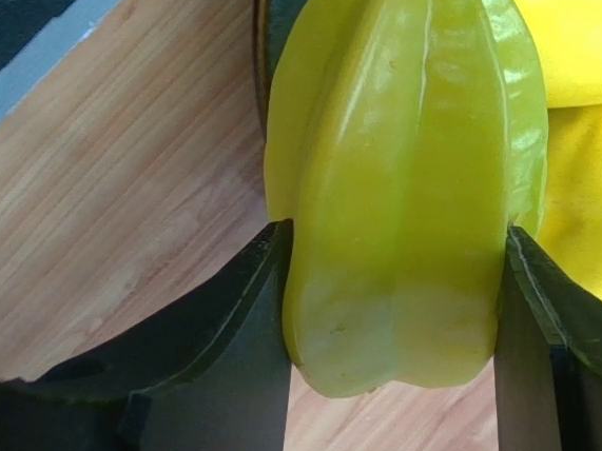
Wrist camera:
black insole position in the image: Not visible
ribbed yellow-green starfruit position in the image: (404, 154)
